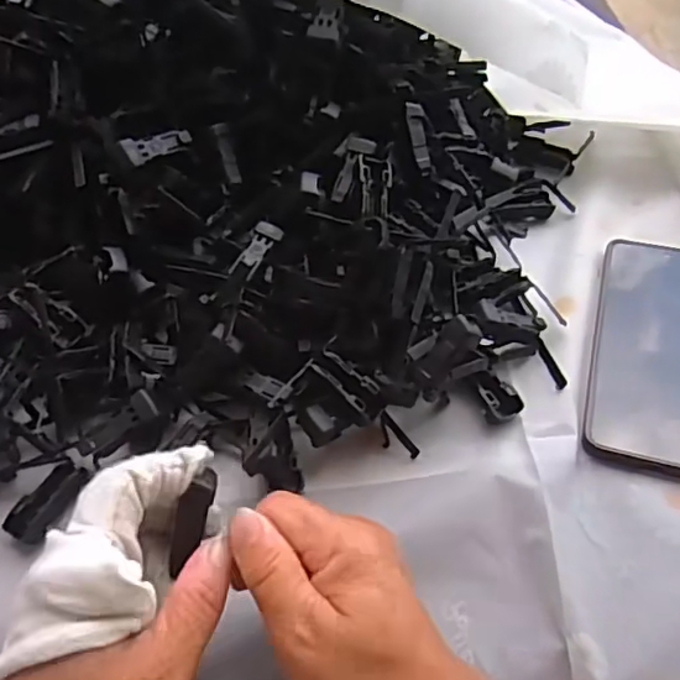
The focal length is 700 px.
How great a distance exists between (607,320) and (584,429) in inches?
3.20

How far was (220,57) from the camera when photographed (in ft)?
1.55

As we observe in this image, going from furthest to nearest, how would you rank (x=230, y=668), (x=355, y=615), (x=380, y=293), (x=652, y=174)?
(x=652, y=174), (x=380, y=293), (x=230, y=668), (x=355, y=615)

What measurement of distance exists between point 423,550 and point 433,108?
0.894ft

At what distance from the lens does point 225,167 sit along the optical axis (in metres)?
0.44

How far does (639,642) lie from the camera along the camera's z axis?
32.8 centimetres

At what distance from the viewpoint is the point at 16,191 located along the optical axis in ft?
1.49

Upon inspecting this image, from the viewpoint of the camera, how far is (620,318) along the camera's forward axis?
0.43m

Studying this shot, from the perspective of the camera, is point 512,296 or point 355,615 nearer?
point 355,615

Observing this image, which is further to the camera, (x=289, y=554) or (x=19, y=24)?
(x=19, y=24)

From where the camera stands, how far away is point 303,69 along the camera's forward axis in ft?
1.56

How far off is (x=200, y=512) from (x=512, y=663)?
16.3cm

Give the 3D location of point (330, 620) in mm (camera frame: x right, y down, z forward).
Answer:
(-3, 105, 267)

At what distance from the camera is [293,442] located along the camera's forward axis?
404 mm

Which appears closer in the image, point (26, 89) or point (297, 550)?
point (297, 550)

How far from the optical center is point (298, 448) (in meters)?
0.40

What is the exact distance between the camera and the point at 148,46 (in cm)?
45.6

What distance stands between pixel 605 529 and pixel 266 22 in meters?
0.38

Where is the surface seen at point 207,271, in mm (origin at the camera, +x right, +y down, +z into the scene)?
(-79, -41, 413)

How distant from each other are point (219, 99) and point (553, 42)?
0.750 ft

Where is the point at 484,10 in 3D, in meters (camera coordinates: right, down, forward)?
(0.093, -0.214, 0.438)

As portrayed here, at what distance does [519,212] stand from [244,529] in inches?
12.41

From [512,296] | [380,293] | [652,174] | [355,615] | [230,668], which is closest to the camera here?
[355,615]
